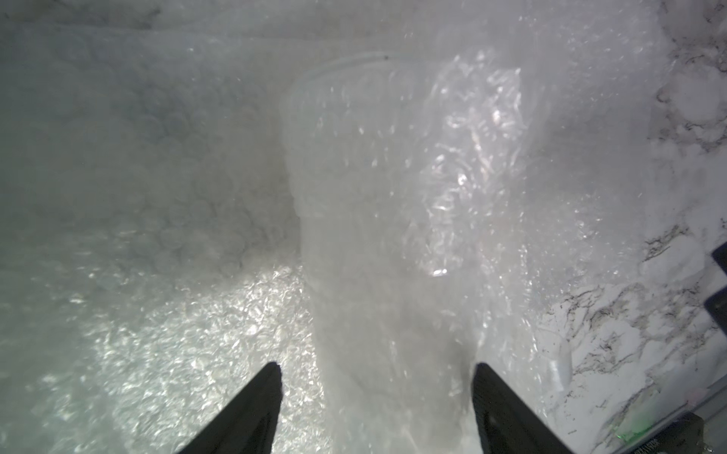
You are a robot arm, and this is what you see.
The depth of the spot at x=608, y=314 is 24.9cm.
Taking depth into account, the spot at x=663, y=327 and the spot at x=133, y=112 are 49.2cm apart.
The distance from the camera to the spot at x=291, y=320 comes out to 15.9cm.
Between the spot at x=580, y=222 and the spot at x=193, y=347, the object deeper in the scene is the spot at x=580, y=222.
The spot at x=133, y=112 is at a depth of 12.6cm.
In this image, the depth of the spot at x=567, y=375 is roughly 24.2cm.
